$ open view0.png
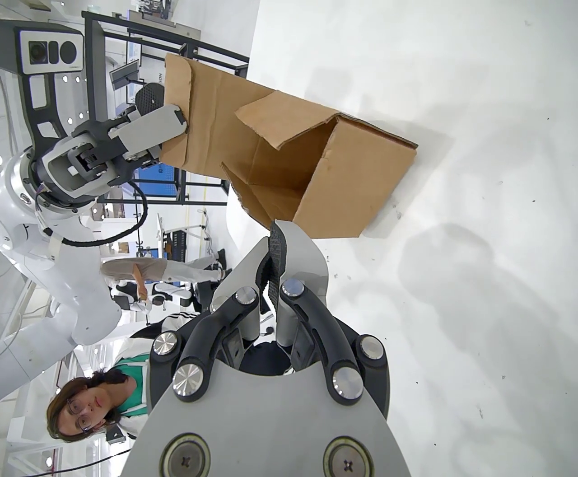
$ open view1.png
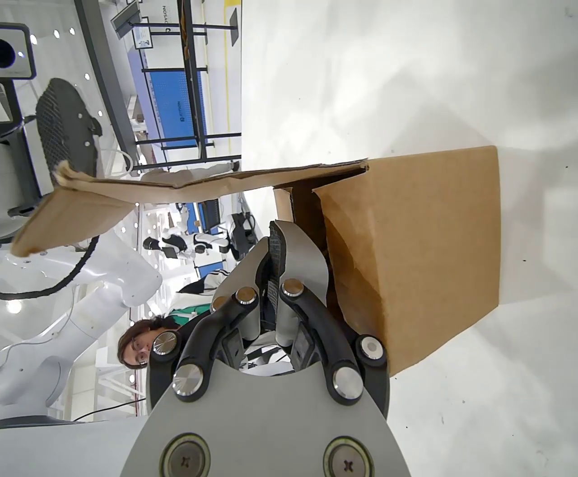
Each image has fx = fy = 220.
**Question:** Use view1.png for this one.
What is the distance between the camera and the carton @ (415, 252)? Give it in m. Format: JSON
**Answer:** {"estimate_m": 0.084}

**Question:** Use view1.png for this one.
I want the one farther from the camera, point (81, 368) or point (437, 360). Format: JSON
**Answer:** {"estimate": "point (81, 368)"}

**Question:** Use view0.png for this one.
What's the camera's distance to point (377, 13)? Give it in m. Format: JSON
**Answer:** {"estimate_m": 0.167}

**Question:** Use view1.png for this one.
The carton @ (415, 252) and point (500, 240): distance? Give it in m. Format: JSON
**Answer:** {"estimate_m": 0.052}

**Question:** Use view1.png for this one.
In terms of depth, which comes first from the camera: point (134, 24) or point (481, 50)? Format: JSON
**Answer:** {"estimate": "point (481, 50)"}

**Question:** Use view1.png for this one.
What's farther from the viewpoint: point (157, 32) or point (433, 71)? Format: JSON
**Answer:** {"estimate": "point (157, 32)"}

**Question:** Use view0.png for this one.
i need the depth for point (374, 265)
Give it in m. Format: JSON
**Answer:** {"estimate_m": 0.188}

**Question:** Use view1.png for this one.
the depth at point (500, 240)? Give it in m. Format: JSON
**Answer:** {"estimate_m": 0.094}

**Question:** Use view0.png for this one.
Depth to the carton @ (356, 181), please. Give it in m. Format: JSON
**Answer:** {"estimate_m": 0.149}

